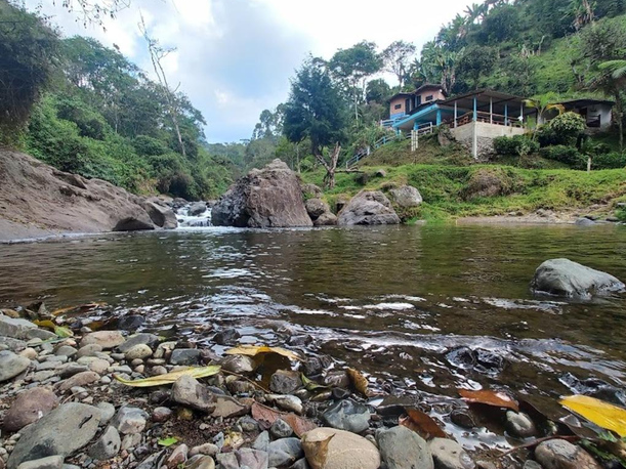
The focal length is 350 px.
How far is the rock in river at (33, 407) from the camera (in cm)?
174.6
